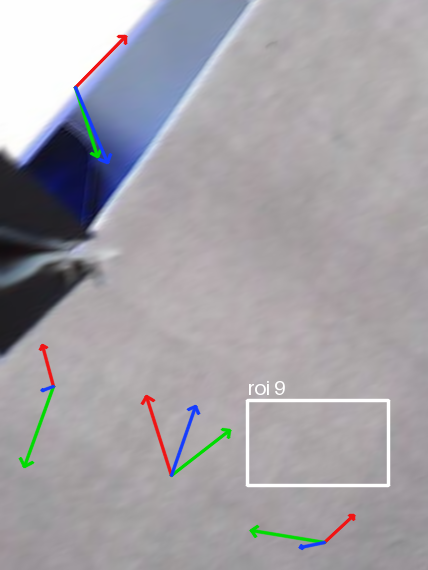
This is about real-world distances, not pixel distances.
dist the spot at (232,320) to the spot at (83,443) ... 9.2 cm
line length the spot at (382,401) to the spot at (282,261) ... 8.7 cm
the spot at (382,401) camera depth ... 37.7 cm
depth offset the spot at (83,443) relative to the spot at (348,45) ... -9.8 cm
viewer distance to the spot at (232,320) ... 36.8 cm
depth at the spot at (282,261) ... 38.3 cm
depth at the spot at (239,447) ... 35.1 cm
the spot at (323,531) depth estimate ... 35.1 cm
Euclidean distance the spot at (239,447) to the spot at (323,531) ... 5.5 cm
